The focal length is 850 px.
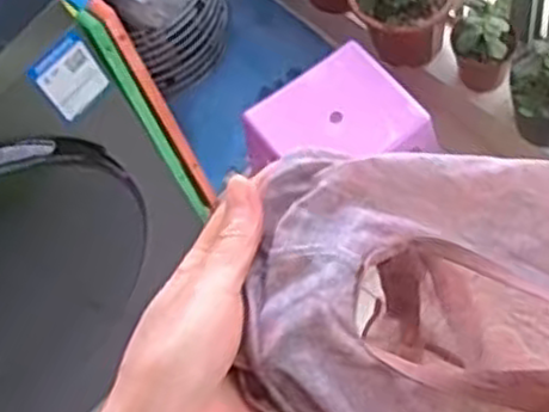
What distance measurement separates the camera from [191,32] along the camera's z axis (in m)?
1.63

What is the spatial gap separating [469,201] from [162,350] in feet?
0.53

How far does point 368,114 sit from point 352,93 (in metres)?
0.04

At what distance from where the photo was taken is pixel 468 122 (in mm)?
1494

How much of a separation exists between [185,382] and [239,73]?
4.380ft

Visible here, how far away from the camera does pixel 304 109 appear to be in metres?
1.38

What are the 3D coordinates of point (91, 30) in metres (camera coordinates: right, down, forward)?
(-0.201, -0.197, 0.976)

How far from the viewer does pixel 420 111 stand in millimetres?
1347

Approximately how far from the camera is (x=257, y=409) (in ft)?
1.26

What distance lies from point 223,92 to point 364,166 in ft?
4.09

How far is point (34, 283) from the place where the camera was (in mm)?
1325

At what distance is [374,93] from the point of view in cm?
136.7

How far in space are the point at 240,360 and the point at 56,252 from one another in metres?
0.99

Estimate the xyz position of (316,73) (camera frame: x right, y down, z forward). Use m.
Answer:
(0.070, -0.218, 1.389)

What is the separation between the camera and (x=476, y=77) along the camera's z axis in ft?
4.71

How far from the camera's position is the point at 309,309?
1.201 ft

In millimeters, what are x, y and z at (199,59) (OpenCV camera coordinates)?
(-143, -288, 1685)
